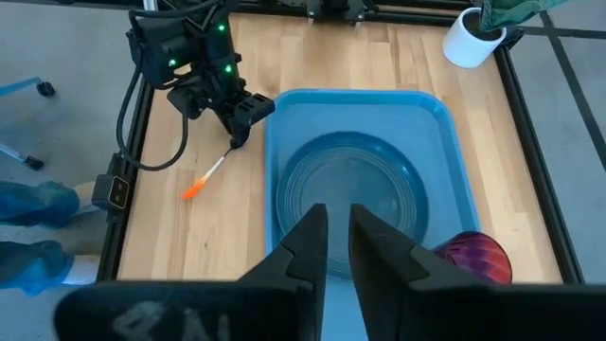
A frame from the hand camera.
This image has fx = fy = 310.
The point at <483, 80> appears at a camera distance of 65.4 cm.
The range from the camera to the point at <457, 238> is 39.9 cm.
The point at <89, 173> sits 129.2 cm from the camera.
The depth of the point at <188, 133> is 55.0 cm.
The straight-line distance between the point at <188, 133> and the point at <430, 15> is 59.3 cm.
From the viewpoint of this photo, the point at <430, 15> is 69.6 cm away.
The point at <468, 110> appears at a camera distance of 61.9 cm.
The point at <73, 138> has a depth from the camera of 134.8 cm.
